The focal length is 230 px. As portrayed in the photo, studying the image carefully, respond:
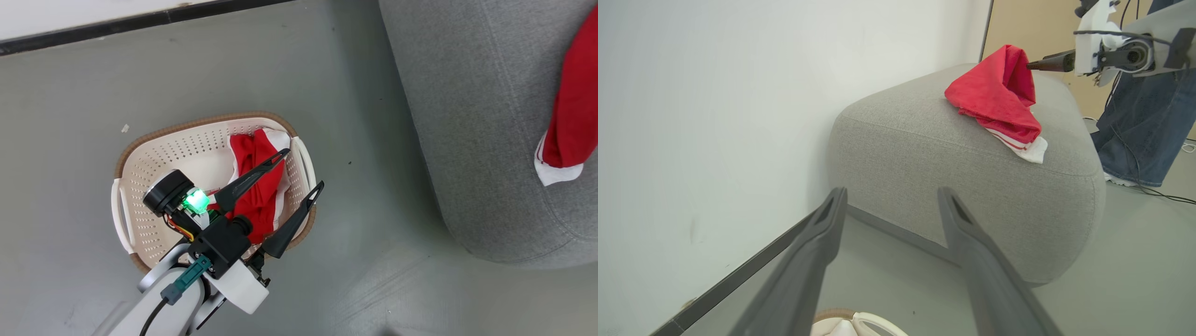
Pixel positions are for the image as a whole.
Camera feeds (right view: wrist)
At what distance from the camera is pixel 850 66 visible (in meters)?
0.573

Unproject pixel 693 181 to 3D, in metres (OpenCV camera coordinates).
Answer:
(-0.328, 0.033, 0.360)

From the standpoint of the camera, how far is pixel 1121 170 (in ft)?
2.714

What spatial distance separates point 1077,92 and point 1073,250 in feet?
5.267

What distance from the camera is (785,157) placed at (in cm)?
50.1

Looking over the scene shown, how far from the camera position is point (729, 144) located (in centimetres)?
39.0

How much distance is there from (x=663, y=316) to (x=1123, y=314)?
90.7 centimetres

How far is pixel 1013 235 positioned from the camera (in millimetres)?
385

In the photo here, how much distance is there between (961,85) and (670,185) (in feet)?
1.688

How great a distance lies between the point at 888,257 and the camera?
56.8 centimetres

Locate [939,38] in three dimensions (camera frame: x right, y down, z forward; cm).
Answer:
(18.1, -51.4, 94.9)

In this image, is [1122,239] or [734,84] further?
[1122,239]

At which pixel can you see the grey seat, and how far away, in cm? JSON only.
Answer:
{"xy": [972, 154], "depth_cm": 38.9}

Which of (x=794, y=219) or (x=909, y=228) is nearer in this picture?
(x=909, y=228)

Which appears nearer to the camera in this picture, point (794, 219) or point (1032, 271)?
point (1032, 271)

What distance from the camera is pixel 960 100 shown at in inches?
17.02

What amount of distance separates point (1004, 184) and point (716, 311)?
599 mm

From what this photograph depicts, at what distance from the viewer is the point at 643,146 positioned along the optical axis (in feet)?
0.957
